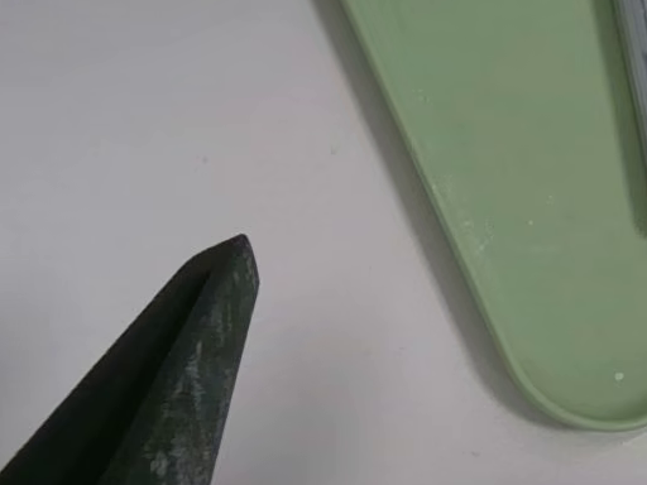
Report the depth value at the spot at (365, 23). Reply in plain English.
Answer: Close to 279 mm.
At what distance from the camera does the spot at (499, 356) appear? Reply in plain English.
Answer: It's roughly 243 mm from the lens.
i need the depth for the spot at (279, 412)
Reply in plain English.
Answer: Somewhere near 244 mm.
